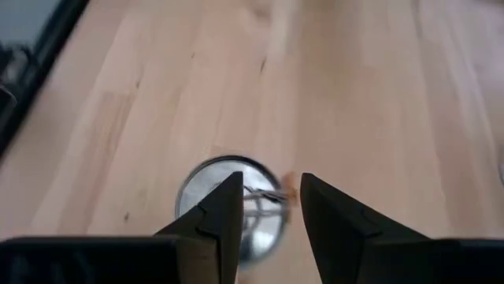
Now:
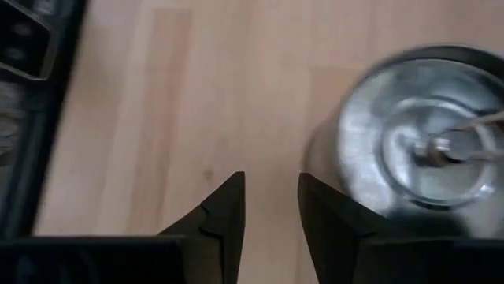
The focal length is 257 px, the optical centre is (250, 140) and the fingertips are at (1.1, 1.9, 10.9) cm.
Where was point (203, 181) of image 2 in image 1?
[121, 223]
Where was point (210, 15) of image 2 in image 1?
[147, 101]
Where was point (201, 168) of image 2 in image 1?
[122, 212]
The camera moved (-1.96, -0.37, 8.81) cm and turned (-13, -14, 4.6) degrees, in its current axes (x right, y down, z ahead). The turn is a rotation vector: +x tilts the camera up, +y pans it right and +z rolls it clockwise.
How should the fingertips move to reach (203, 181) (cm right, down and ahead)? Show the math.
Same point in image 1: (121, 223)
Lens distortion: small, but the parallax is too slight for a reliable depth
Depth: about 18.2 cm
Right of the camera = (x - centre x) * depth / focal length = (203 - 250) * 18.2 / 257 = -3.3 cm
Down from the camera = (y - centre y) * depth / focal length = (181 - 140) * 18.2 / 257 = 2.9 cm
From the fingertips = (right, down, depth) - fingertips = (-3.3, 2.9, 18.2) - (1.1, 1.9, 10.9) = (-4.4, 1.0, 7.3) cm
Would the fingertips close on that exact spot? no
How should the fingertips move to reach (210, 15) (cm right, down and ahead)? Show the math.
Same point in image 1: (147, 101)
Lens distortion: small
Without the rotation = (147, 101) rotated by (13, 14, -4.6) degrees = (206, 49)
Shift in y = 49 - 15 = 34 px
Pixels from centre = 49 - 140 = -91 px
Depth = (focal length * move down - pixels from centre * move ahead) / shift = (257 * (-0.37) - (-91) * 8.81) / 34 = (-95.09 - (-801.71)) / 34 = 706.62 / 34 = 20.8 cm
Right of the camera = (x - centre x) * depth / focal length = (210 - 250) * 20.8 / 257 = -3.2 cm
Down from the camera = (y - centre y) * depth / focal length = (15 - 140) * 20.8 / 257 = -10.1 cm
From the fingertips = (right, down, depth) - fingertips = (-3.2, -10.1, 20.8) - (1.1, 1.9, 10.9) = (-4.3, -12.0, 9.9) cm
Would the fingertips close on that exact spot? no
